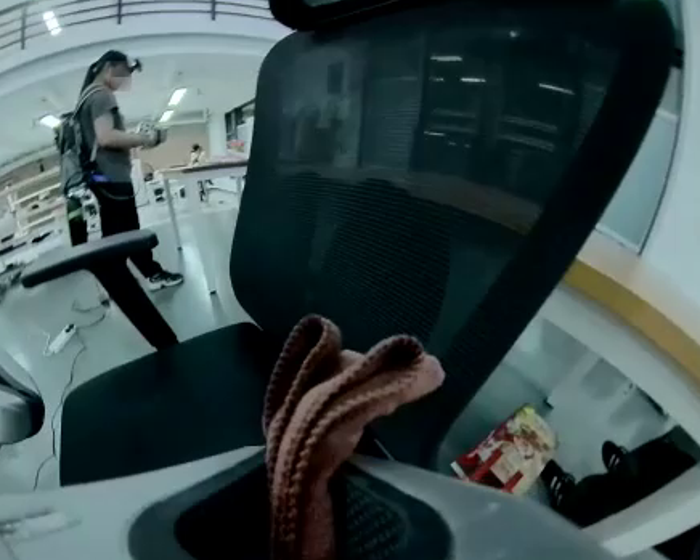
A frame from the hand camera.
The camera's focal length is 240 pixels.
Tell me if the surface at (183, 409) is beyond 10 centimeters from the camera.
yes
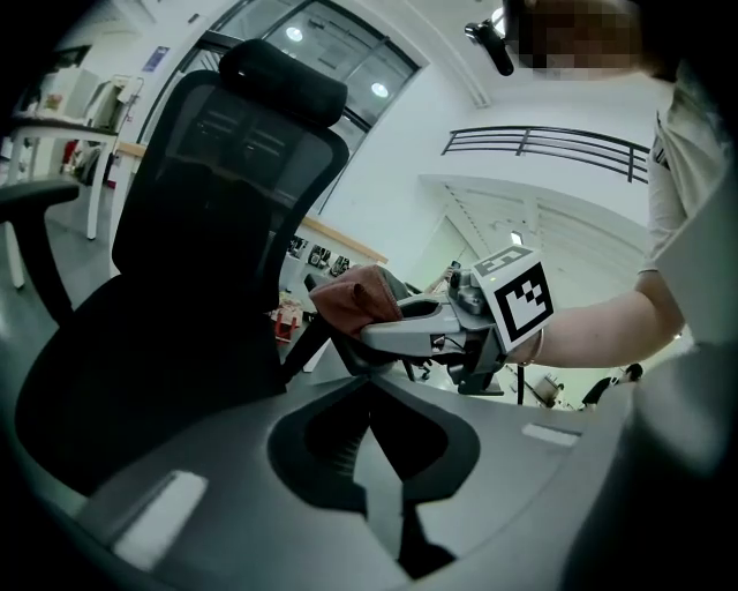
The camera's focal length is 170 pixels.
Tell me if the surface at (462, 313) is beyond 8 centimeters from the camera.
yes
